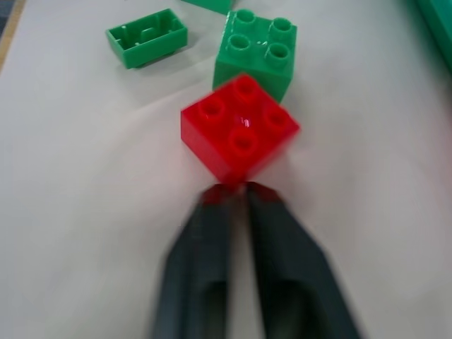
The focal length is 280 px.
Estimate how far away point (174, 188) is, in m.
0.11
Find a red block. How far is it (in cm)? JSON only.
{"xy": [240, 127], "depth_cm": 9.2}
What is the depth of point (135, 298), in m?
0.09
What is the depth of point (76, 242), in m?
0.10
